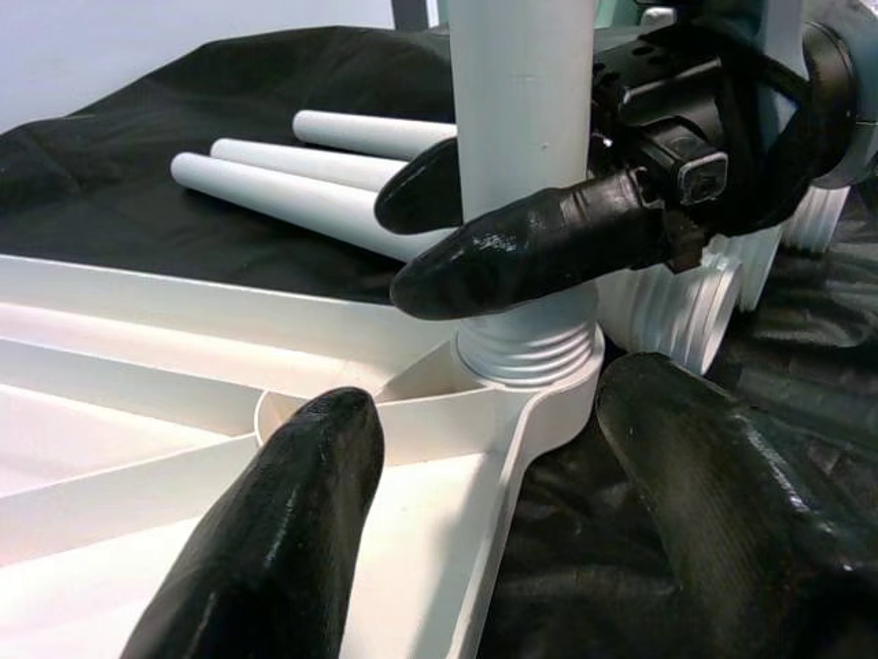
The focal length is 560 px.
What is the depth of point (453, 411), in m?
0.162
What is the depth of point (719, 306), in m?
0.181
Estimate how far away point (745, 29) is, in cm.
13.4
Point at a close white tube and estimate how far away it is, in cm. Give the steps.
Location: (331, 209)
Endpoints: (300, 225), (316, 179)
Size in the image = sqrt((316 - 300)**2 + (225 - 179)**2) = 49 px
Real size ~ 2.6 cm
Distance from the camera = focal length * real size / size in the image = 560 * 2.6 / 49 = 29.7 cm
